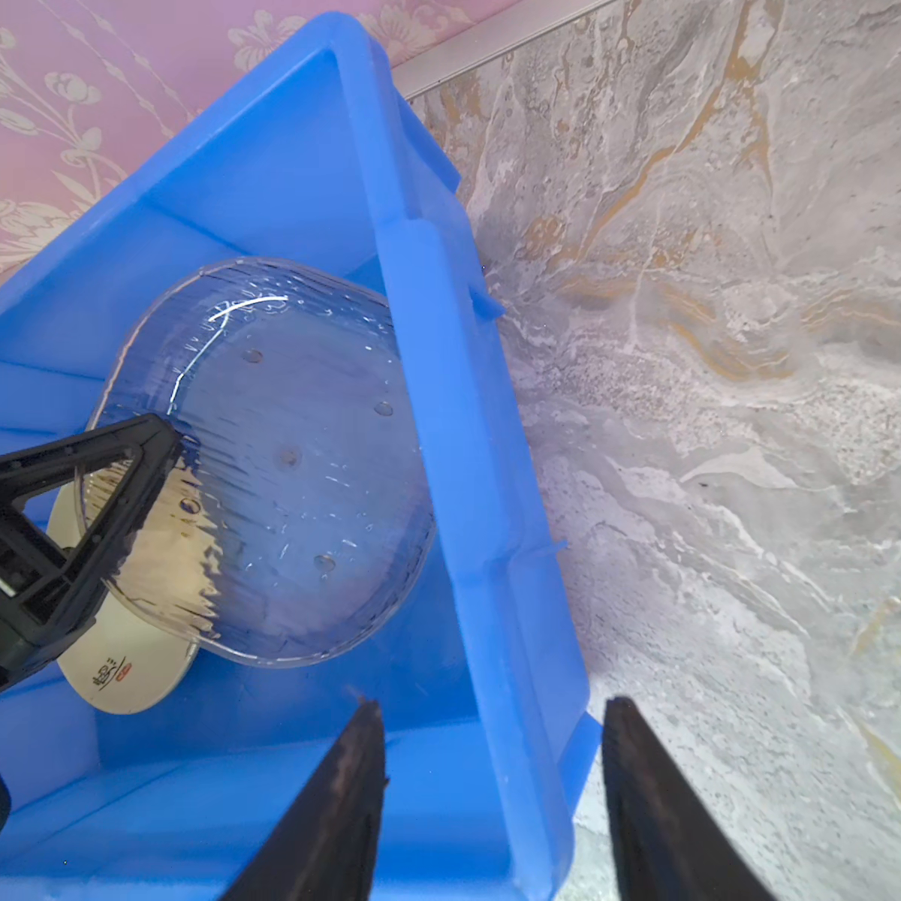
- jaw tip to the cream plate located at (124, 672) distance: 31 cm
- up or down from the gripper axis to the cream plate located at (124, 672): down
